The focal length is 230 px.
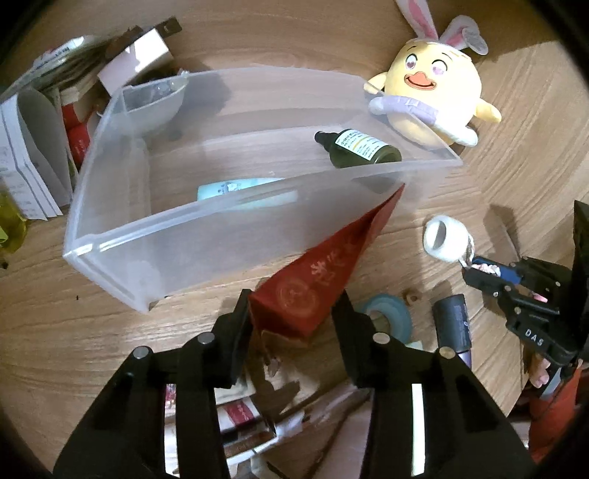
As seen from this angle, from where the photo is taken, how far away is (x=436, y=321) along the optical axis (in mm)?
138

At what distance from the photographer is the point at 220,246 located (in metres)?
0.100

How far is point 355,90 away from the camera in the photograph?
0.223m

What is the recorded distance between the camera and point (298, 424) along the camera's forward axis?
88mm

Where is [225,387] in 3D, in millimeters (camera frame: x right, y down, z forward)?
(-23, 50, 62)

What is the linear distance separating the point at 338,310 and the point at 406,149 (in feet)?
0.601

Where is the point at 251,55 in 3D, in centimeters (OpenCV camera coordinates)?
(-5.6, -24.1, 22.3)

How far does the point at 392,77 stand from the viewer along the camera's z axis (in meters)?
0.251

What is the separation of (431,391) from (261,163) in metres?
0.205

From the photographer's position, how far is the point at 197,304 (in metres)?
0.125

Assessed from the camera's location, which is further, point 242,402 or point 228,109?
point 228,109

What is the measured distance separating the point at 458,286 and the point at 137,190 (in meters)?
0.287

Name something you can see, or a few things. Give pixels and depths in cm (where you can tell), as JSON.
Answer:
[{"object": "clear plastic bin", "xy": [110, 254]}, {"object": "red carton", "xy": [323, 265]}, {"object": "dark green bottle", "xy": [359, 147], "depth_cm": 17.0}, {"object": "pale teal tube", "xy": [235, 188]}]

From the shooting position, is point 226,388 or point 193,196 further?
point 193,196

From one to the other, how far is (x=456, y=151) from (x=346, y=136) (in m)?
0.286

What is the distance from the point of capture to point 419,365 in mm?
62

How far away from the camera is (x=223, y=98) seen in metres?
0.175

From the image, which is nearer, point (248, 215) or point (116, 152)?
point (248, 215)
